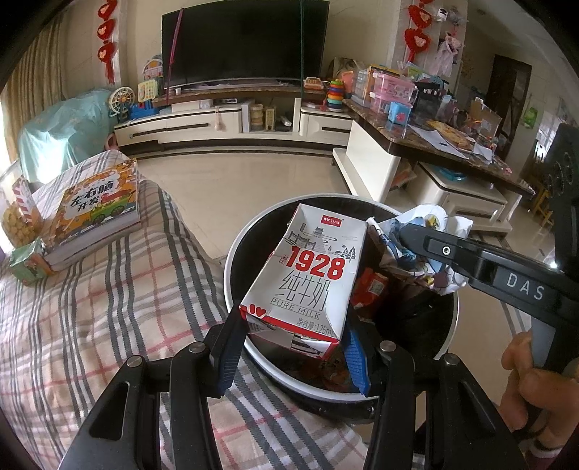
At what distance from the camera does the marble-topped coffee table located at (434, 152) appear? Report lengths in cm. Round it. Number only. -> 61
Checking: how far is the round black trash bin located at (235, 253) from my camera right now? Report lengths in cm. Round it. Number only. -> 17
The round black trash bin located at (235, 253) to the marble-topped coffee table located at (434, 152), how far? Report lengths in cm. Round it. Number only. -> 77
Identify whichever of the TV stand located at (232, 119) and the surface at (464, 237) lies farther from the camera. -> TV stand located at (232, 119)
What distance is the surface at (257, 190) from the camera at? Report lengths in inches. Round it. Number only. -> 44
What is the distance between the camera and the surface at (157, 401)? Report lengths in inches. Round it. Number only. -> 2
